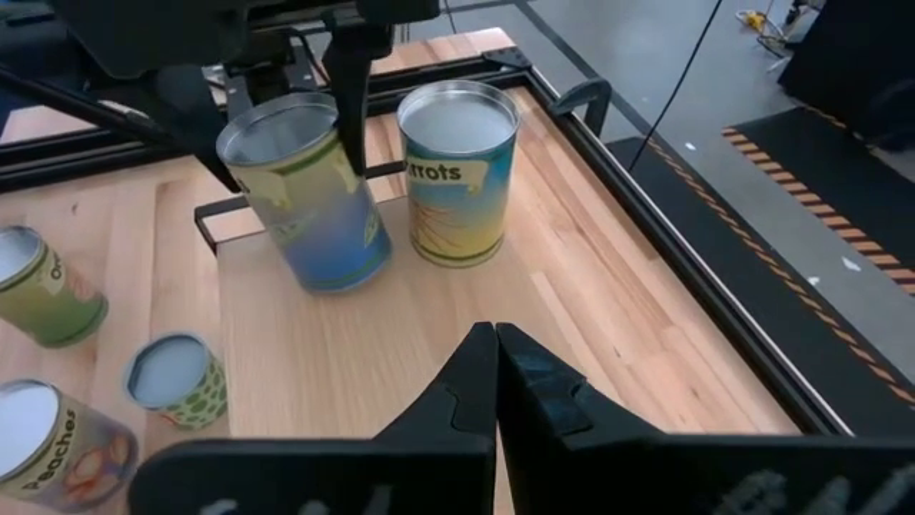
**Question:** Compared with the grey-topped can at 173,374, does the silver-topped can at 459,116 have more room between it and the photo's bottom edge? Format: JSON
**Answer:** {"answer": "yes"}

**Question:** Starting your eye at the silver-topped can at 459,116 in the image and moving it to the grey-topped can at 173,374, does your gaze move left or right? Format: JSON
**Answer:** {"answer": "left"}

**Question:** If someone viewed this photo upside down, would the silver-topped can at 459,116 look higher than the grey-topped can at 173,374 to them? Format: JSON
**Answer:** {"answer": "no"}

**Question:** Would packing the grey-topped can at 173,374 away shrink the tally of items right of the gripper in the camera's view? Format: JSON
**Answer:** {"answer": "no"}

